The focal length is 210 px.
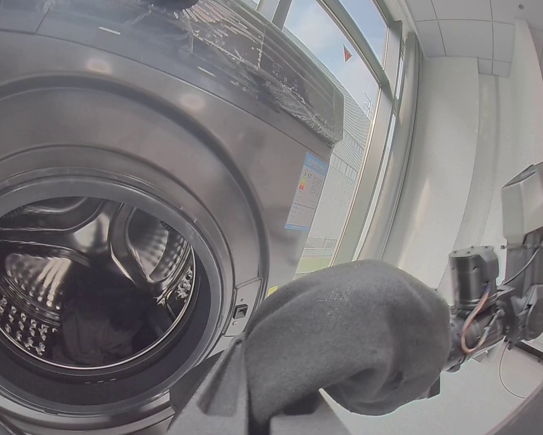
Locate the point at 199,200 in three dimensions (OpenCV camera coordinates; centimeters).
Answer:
(-7.1, -1.7, 19.8)

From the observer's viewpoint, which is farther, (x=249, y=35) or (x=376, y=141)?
(x=376, y=141)

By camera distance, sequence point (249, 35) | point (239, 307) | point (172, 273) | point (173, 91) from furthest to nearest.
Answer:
1. point (172, 273)
2. point (239, 307)
3. point (249, 35)
4. point (173, 91)

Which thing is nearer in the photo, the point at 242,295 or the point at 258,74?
the point at 258,74

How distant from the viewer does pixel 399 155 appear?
1.90 m

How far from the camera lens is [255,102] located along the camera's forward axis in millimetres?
197

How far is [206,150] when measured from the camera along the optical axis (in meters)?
0.18

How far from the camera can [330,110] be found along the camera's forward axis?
0.930 feet

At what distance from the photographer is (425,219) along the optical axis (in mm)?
1946

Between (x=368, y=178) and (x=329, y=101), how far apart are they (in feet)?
5.88

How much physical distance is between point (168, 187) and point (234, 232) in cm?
9.4

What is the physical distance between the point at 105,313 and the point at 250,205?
0.32 m

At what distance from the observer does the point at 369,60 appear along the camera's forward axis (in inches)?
58.52

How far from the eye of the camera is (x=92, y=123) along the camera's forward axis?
0.12 metres

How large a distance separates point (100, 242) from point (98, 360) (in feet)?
0.77

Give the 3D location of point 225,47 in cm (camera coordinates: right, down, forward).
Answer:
(-3.7, -15.1, 15.3)

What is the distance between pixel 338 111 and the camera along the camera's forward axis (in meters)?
0.30

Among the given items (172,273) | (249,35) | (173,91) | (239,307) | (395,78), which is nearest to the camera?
(173,91)

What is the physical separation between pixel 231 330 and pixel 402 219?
2317mm

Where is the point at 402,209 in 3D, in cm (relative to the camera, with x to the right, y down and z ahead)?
(141.6, -9.8, 207.2)

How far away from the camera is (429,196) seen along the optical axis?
193.3 cm

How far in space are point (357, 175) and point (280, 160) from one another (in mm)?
1813

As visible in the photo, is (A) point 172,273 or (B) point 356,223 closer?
(A) point 172,273
